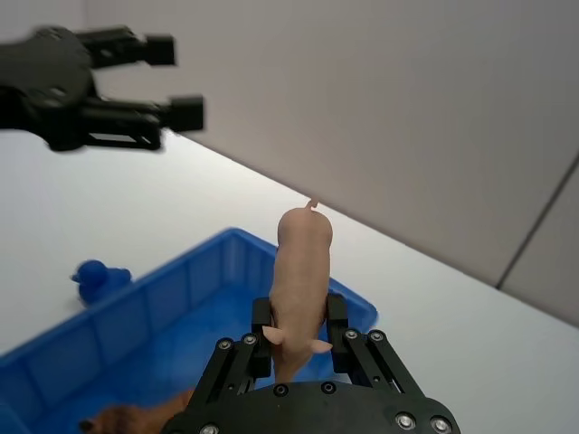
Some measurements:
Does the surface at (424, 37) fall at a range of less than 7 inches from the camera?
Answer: no
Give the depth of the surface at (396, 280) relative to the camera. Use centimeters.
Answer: about 46.0 centimeters
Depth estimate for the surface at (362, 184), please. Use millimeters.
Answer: about 544 millimeters
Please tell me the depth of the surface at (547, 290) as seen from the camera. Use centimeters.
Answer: about 43.9 centimeters
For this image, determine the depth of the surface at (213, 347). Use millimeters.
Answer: about 338 millimeters
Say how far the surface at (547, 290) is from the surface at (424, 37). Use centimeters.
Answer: about 34.5 centimeters
